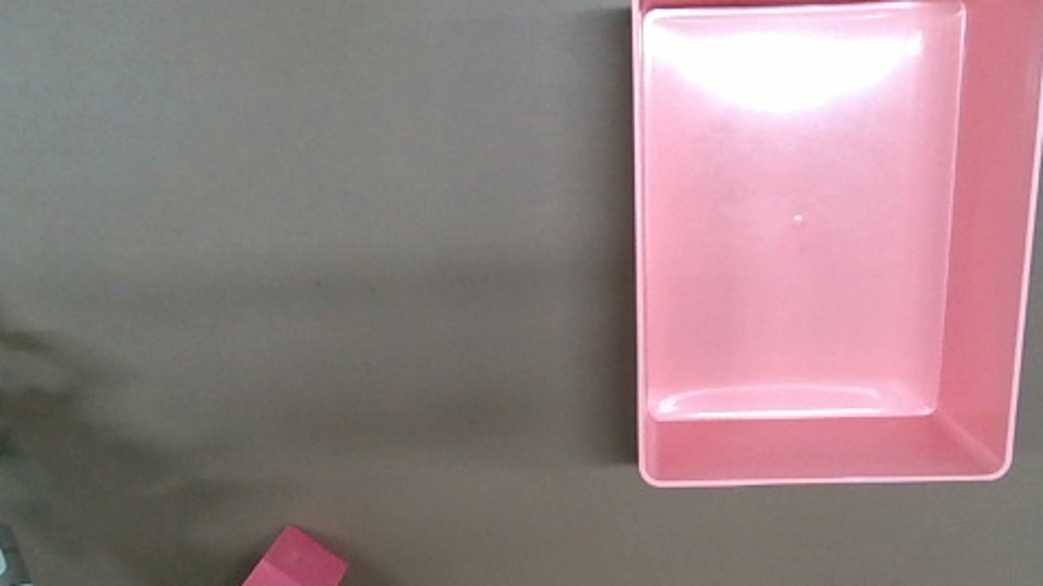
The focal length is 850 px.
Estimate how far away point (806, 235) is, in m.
0.615
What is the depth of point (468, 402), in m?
0.660
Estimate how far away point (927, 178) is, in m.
0.601
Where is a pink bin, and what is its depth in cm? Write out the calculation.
Pixel: (839, 113)
Endpoints: (638, 222), (1033, 216)
Apparent span = √((1033 - 638)² + (222 - 216)²) = 395 px
True span ≈ 25.5 cm
Depth = focal length · true span / apparent span = 850 · 25.5 / 395 = 54.9 cm
